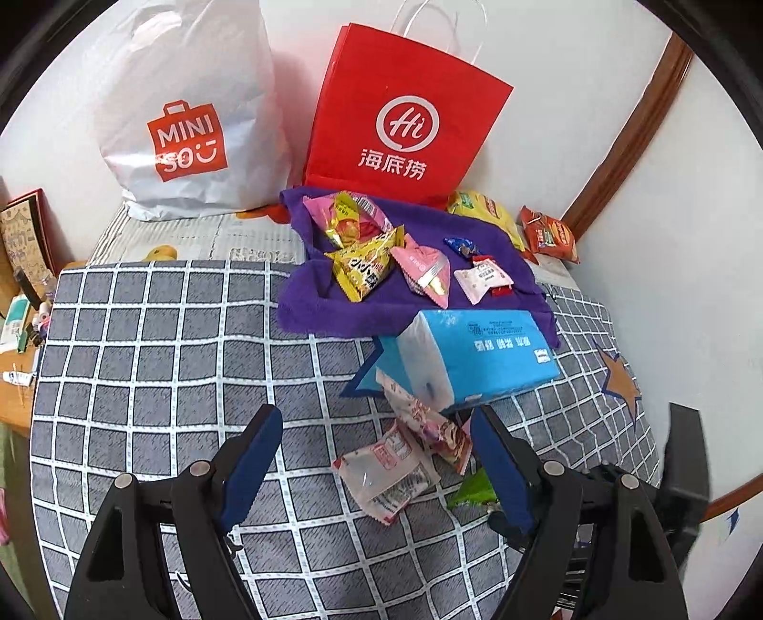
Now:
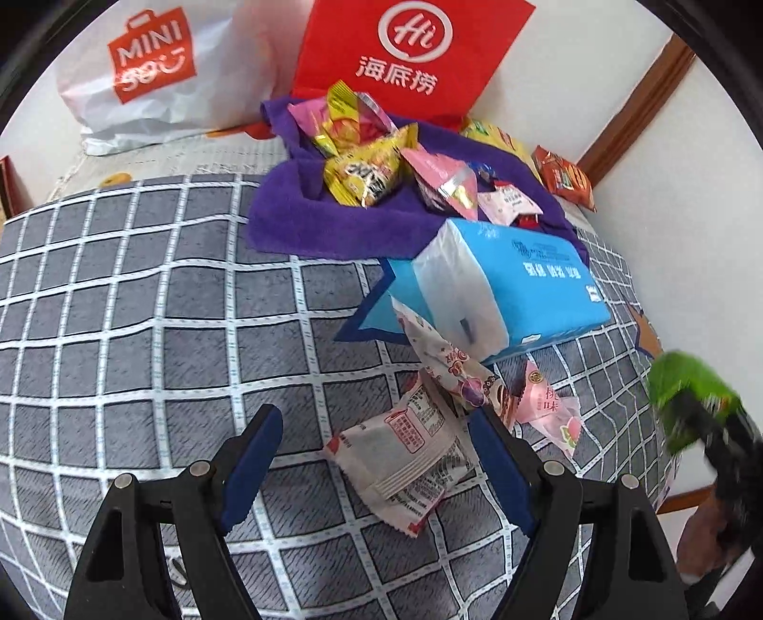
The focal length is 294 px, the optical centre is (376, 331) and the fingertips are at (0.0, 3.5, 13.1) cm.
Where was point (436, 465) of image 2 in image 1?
[404, 479]
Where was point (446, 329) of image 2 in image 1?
[416, 389]
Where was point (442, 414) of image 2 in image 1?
[410, 446]
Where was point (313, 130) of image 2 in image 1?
[323, 225]
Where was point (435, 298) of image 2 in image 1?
[410, 366]
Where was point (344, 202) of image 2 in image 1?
[347, 292]
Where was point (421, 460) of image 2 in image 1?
[394, 475]
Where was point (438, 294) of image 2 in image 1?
[412, 364]
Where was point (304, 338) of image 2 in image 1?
[319, 394]
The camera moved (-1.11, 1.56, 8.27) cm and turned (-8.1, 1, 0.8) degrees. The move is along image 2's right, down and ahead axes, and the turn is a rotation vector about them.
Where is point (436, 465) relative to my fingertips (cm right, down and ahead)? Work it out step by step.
In image 1: (404, 479)
Lens distortion: small
With the camera's turn undone = (404, 479) rotated by (8.1, -1, -0.8) degrees = (399, 430)
Parallax in x = 399 - 436 = -37 px
Pixels from centre = 399 - 376 = 23 px
Depth = (focal length * move right - pixels from centre * move ahead) / parallax = (294 * (-1.11) - 23 * 8.27) / (-37) = (-326.34 - 190.21) / (-37) = -516.55 / (-37) = 14.0 cm
Right of the camera ~ 3.1 cm
Down from the camera ~ 6.9 cm
Offset = (right, down, depth) - fingertips = (3.1, 6.9, 14.0) - (0.0, 3.5, 13.1) = (3.1, 3.4, 0.9) cm
Between the fingers? no
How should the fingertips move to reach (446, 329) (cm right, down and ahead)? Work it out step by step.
In image 1: (416, 389)
Lens distortion: small
With the camera's turn undone = (416, 389) rotated by (8.1, -1, -0.8) degrees = (411, 346)
Parallax in x = 411 - 446 = -35 px
Pixels from centre = 411 - 376 = 35 px
Depth = (focal length * move right - pixels from centre * move ahead) / parallax = (294 * (-1.11) - 35 * 8.27) / (-35) = (-326.34 - 289.45) / (-35) = -615.79 / (-35) = 17.6 cm
Right of the camera = (x - centre x) * depth / focal length = (446 - 376) * 17.6 / 294 = 4.2 cm
Down from the camera = (y - centre y) * depth / focal length = (329 - 331) * 17.6 / 294 = -0.1 cm
Offset = (right, down, depth) - fingertips = (4.2, -0.1, 17.6) - (0.0, 3.5, 13.1) = (4.2, -3.6, 4.5) cm
Between the fingers? no
